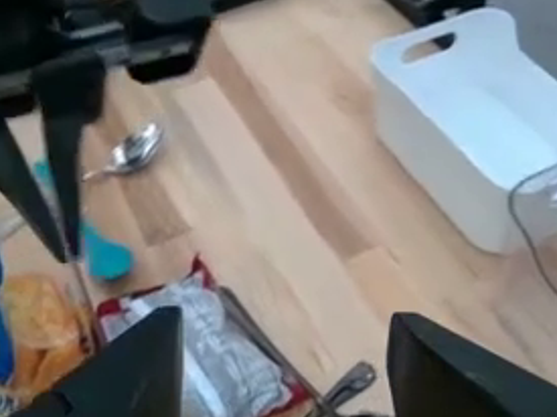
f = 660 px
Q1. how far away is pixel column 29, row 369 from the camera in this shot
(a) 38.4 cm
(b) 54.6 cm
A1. (a) 38.4 cm

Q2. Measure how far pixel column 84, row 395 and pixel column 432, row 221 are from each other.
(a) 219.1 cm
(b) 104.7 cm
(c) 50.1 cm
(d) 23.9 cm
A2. (c) 50.1 cm

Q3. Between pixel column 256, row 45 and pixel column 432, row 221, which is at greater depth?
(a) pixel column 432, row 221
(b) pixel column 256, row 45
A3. (b) pixel column 256, row 45

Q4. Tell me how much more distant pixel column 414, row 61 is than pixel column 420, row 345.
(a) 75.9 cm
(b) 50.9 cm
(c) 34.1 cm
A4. (b) 50.9 cm

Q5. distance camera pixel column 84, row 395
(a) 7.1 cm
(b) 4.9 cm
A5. (a) 7.1 cm

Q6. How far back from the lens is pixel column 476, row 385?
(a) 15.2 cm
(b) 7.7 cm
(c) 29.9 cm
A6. (b) 7.7 cm

